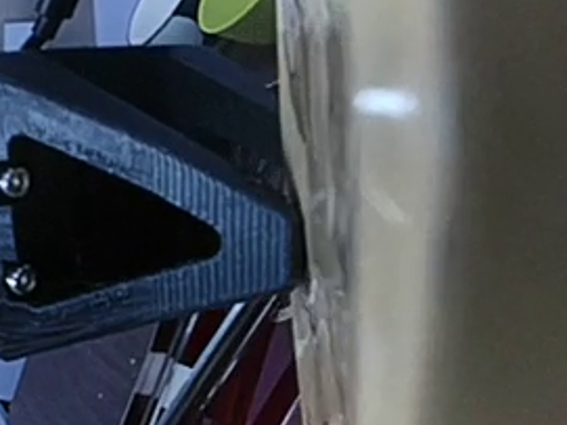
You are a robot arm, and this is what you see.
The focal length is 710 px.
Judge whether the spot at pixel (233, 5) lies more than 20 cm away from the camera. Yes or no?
Yes.
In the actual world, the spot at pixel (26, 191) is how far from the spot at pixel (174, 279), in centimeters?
3.8 cm.
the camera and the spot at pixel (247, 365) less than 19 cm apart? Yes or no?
No.
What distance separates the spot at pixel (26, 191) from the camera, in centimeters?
14.5 cm.
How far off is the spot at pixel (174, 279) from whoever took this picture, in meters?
0.139 m.
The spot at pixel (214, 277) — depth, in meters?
0.135 m.
